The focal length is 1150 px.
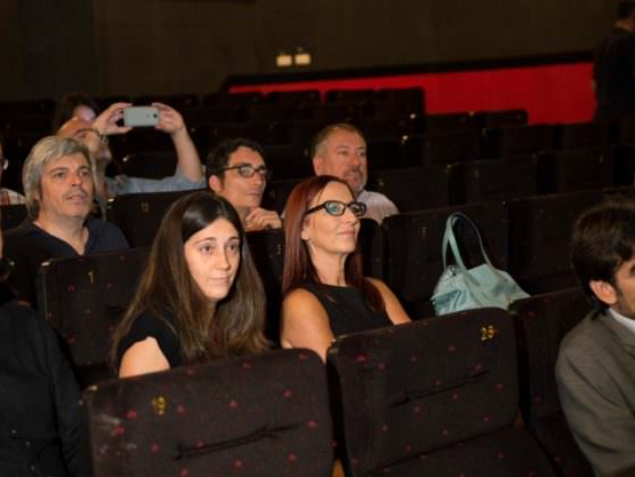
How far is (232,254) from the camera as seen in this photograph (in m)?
2.76

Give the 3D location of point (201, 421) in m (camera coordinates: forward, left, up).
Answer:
(2.08, 0.21, -0.33)

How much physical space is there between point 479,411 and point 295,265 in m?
0.91

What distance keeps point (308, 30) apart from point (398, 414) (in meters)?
13.3

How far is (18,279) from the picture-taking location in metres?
3.46

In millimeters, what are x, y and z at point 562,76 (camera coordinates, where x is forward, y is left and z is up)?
(12659, -2692, 1782)

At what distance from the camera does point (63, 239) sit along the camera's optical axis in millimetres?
3823

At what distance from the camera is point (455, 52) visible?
14194 mm

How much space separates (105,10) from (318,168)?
33.8 feet

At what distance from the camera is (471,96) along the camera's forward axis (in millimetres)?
13484

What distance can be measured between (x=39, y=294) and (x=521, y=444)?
51.9 inches

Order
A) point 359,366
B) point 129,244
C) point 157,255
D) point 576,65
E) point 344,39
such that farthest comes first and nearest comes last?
point 344,39, point 576,65, point 129,244, point 157,255, point 359,366

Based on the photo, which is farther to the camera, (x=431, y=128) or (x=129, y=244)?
(x=431, y=128)

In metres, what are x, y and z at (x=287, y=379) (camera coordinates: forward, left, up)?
(2.19, 0.06, -0.27)

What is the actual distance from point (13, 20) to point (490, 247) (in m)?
11.3

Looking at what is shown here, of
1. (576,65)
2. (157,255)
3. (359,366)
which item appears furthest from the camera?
(576,65)

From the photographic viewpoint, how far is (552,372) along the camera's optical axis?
275cm

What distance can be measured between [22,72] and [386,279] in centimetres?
1123

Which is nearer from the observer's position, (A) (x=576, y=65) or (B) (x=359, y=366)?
(B) (x=359, y=366)

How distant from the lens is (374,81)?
48.2 ft

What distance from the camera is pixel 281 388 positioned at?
86.0 inches

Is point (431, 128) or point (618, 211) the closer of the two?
point (618, 211)

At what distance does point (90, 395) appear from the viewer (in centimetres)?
197
